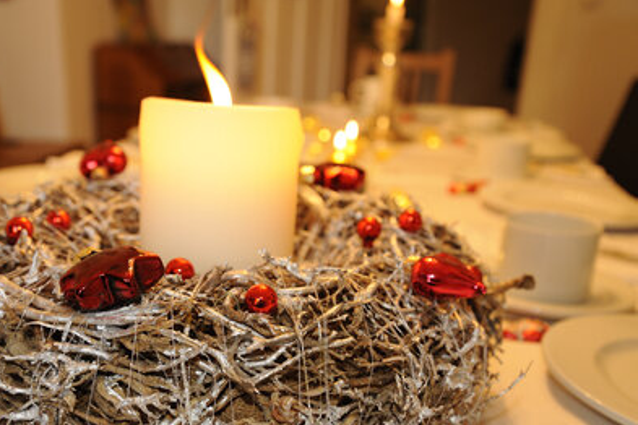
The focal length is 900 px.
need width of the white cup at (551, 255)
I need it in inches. Approx. 3.2 in
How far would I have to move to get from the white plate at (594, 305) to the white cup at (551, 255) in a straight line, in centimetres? Approx. 5.9 cm
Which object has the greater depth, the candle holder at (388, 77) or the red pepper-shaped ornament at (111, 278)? The candle holder
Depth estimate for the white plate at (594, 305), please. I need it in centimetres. Approx. 76.4 cm
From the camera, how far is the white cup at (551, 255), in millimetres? Approx. 755 mm
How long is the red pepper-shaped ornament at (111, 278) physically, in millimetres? Approx. 55 mm
